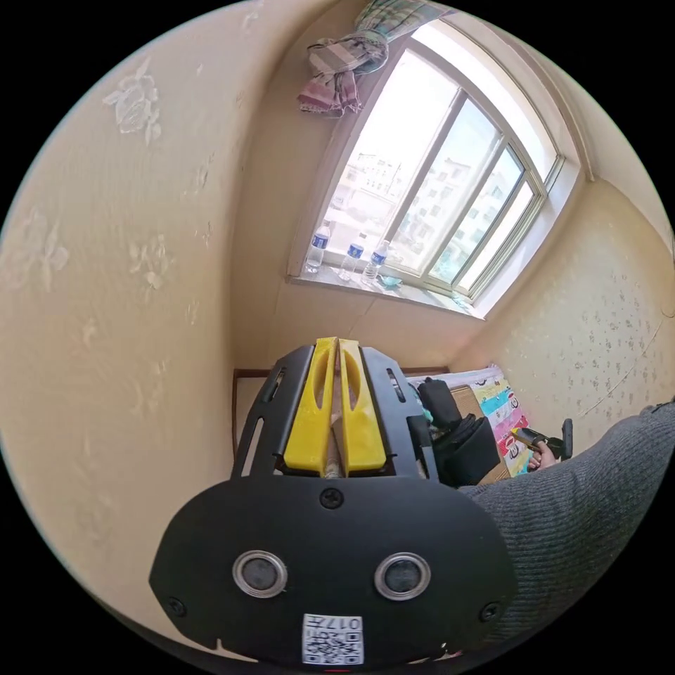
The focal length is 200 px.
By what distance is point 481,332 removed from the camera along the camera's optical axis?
5.826 feet

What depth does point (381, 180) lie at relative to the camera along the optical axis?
77.2 cm

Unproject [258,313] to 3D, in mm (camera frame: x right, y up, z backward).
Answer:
(-462, 164, -1031)

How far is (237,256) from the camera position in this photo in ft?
2.556

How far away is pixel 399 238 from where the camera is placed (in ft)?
3.489

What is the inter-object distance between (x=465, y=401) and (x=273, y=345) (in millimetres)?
1314

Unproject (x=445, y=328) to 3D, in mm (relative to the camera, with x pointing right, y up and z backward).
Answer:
(863, 131, -1520)

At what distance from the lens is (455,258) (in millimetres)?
1271

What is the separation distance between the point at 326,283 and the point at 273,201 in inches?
18.01

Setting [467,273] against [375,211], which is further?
[467,273]

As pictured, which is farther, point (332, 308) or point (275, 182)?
point (332, 308)

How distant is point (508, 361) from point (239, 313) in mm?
2253

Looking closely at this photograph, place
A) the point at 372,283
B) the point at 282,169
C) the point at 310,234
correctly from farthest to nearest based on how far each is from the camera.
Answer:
the point at 372,283, the point at 310,234, the point at 282,169

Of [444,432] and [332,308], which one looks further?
[332,308]

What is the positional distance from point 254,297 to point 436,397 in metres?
1.012

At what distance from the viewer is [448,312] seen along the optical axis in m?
1.360

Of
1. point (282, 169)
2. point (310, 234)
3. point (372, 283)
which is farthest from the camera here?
point (372, 283)

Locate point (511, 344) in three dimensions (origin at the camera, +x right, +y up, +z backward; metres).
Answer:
(1.627, -0.011, -1.487)

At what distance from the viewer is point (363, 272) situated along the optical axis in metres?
1.081

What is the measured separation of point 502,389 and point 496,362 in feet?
1.160

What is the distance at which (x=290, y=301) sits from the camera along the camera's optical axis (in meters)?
1.023

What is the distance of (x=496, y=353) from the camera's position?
5.364 feet

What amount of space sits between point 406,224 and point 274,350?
114.6cm
